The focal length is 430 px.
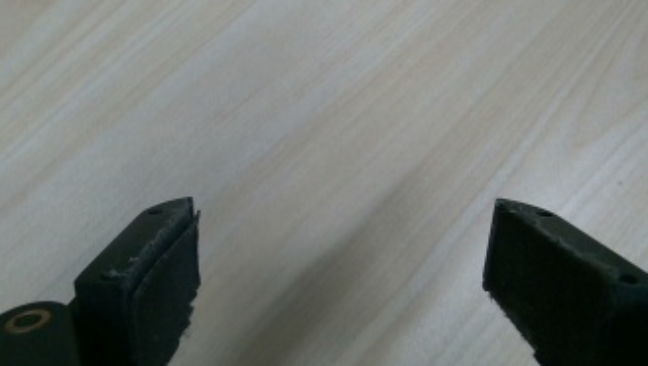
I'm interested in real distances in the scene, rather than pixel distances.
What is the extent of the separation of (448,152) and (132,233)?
0.109 m

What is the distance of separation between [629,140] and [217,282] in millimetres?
154

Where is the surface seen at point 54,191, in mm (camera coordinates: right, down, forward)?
(-86, 3, 131)

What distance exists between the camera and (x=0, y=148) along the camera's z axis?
0.132 m

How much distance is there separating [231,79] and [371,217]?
0.067 metres

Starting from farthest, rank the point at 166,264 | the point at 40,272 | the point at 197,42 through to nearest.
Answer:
the point at 197,42
the point at 40,272
the point at 166,264

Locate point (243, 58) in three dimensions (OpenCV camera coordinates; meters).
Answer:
(-0.028, -0.043, 0.149)

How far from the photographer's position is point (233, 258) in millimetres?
133

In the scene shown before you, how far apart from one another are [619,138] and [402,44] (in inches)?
3.37

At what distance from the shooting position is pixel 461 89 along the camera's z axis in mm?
156

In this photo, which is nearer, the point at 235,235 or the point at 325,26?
the point at 235,235

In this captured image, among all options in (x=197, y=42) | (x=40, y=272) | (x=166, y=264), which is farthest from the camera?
(x=197, y=42)

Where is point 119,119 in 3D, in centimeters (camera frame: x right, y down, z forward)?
(-6.8, -2.1, 13.9)

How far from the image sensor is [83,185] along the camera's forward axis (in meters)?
0.133

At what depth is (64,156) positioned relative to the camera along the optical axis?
0.134 meters

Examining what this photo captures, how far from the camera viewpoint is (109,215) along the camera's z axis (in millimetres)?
132

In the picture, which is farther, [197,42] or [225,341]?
[197,42]

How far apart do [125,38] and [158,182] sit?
0.053 meters

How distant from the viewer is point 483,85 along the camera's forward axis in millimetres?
158

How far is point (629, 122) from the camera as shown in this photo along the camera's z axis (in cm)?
16.1

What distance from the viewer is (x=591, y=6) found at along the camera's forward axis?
0.171m

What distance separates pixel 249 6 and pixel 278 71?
0.027 metres
